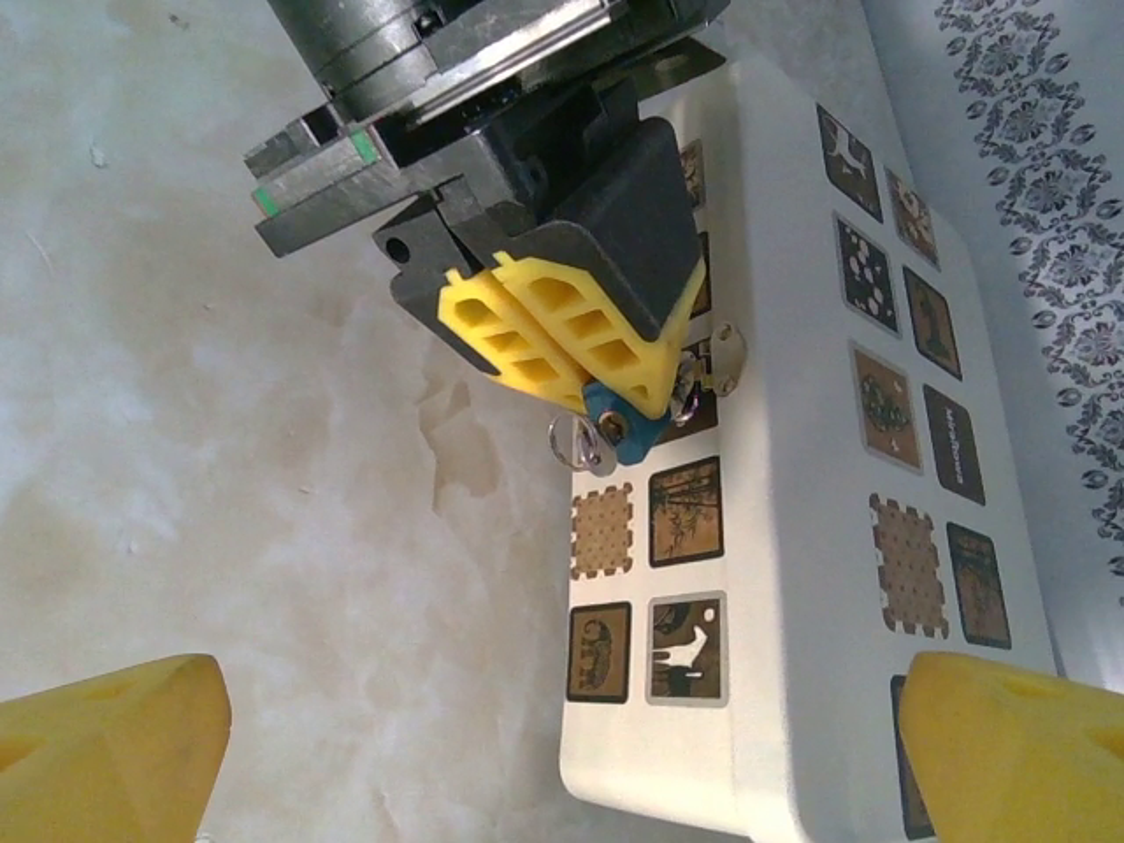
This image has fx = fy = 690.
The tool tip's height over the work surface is 11.6 centimeters.
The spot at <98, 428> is 0.0 centimeters above the work surface.
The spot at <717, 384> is 7.5 centimeters above the work surface.
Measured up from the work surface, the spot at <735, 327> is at 8.1 centimeters.
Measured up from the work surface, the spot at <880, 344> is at 8.6 centimeters.
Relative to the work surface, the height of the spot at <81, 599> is 0.0 centimeters.
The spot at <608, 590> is 3.0 centimeters above the work surface.
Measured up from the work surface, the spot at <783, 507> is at 8.7 centimeters.
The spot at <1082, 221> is 8.1 centimeters above the work surface.
